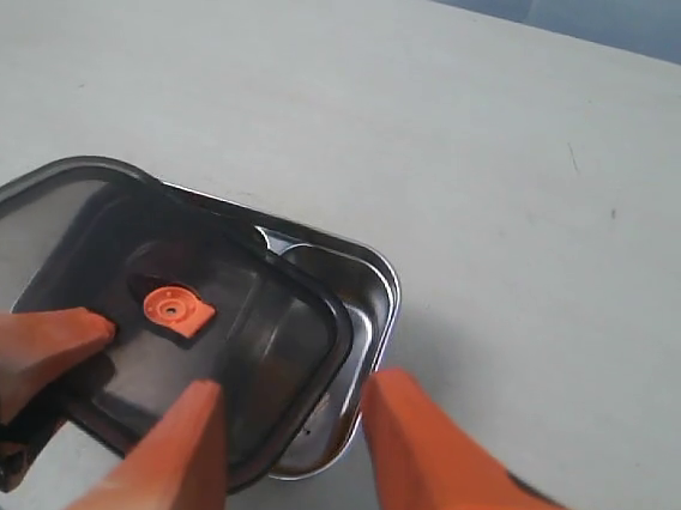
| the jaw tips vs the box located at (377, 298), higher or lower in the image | lower |
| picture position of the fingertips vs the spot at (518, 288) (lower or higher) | lower |
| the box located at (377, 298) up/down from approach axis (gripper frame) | 85 mm down |
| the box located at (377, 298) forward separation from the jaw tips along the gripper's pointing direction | 254 mm |
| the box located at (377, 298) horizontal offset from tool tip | 55 mm to the right |
